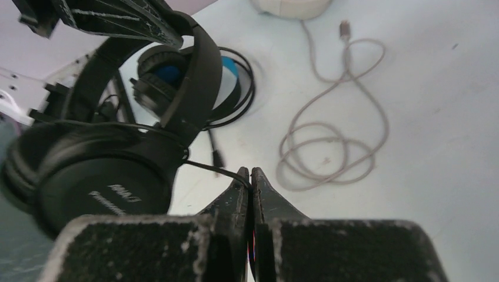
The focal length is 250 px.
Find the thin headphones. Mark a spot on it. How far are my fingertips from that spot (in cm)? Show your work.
Where the fingertips would meet: at (250, 171), depth ≈ 14.9 cm
Thin headphones: at (83, 168), depth ≈ 12.8 cm
Forward = object depth - fingertip depth = 12.8 - 14.9 = -2.1 cm
Right of the fingertips ≈ -8.5 cm
Down from the fingertips ≈ -0.4 cm
Straight-line distance = √(forward² + right² + down²) = √((-2.1)² + (-8.5)² + (-0.4)²) = 8.8 cm
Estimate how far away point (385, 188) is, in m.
0.360
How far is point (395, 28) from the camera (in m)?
0.471
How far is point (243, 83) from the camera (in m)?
0.497
